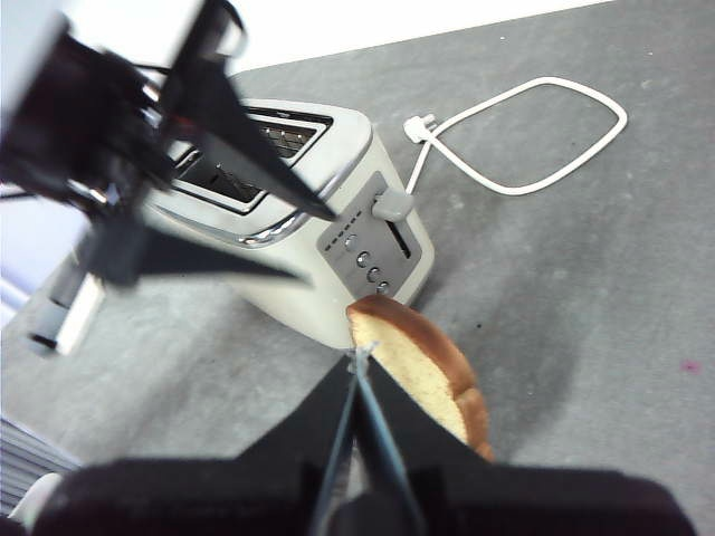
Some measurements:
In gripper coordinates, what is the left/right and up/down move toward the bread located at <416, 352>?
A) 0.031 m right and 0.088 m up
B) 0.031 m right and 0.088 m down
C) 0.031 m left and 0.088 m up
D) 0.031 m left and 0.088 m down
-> B)
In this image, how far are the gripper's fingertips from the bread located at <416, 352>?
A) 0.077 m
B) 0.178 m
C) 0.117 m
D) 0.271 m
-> B)
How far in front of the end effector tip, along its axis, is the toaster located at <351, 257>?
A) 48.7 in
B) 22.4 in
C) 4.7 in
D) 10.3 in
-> D)
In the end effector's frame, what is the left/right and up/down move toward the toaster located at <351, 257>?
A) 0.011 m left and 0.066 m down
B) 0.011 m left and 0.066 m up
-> A)
